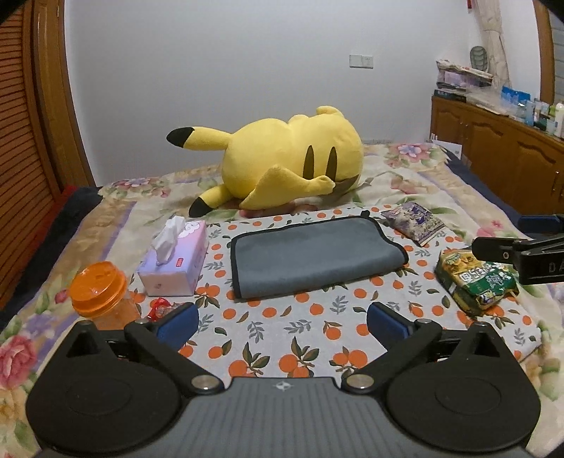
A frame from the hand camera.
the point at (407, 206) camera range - 0.538 metres
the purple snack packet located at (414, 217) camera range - 0.509 metres
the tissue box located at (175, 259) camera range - 0.395 metres
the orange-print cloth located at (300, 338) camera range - 0.333 metres
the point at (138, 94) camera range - 1.268 metres
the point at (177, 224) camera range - 0.450 metres
